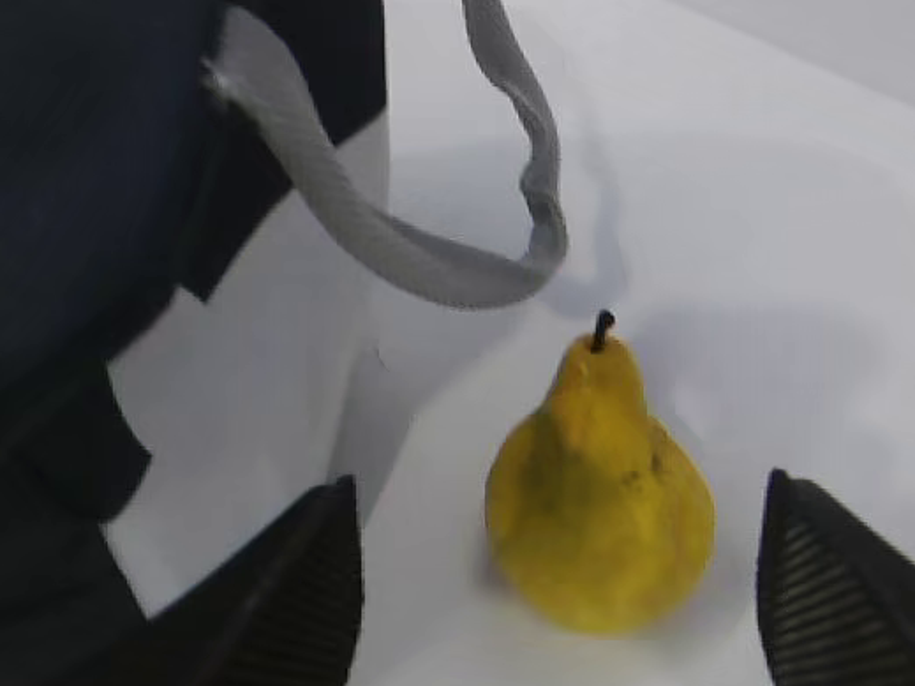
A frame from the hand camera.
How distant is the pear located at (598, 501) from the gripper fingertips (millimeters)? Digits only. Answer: 120
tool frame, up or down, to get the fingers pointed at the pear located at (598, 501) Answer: down
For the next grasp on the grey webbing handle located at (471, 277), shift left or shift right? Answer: left
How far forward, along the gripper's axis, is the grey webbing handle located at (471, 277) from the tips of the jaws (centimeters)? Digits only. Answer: 9.3
